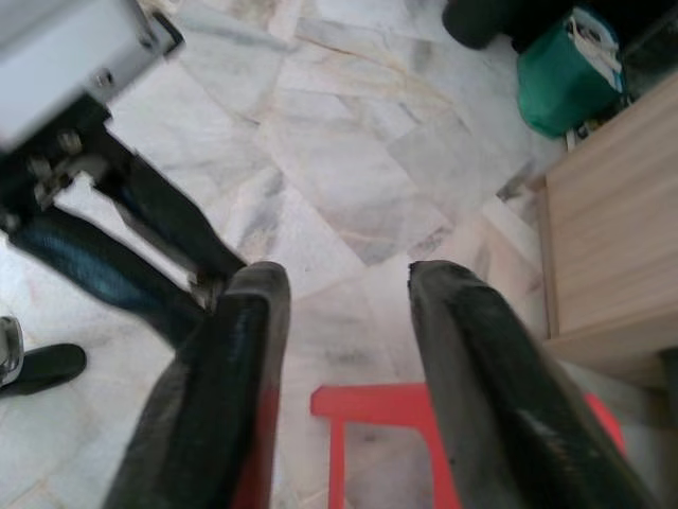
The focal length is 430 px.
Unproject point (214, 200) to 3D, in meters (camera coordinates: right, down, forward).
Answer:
(-0.287, -0.110, 0.993)

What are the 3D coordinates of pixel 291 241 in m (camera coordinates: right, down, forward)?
(-0.111, -0.018, 1.024)

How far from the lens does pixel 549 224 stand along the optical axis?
1267 mm

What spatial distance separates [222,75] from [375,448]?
1.004m

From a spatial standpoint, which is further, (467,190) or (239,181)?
(467,190)

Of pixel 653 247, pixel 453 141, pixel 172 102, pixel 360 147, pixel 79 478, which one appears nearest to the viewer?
pixel 79 478

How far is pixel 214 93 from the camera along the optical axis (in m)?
1.123

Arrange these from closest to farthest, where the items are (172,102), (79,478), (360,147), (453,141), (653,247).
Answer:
(79,478), (653,247), (172,102), (360,147), (453,141)

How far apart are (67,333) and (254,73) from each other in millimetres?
816

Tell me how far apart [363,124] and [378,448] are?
0.869 metres

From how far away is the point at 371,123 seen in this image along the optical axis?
128.2 centimetres

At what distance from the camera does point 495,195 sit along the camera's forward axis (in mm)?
1354

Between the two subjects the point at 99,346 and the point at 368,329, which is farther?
the point at 368,329

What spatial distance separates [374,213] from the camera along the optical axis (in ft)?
3.761

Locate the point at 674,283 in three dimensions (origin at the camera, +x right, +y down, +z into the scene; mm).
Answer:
(682, 71, 868)

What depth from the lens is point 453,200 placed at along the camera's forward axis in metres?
1.276

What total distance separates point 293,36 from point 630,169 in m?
1.010

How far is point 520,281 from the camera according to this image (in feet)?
4.085

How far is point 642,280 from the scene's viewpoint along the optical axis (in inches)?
36.57

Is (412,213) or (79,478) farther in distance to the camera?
(412,213)

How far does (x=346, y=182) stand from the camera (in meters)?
1.156

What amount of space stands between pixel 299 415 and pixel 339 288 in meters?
0.295

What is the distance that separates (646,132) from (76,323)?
52.10 inches
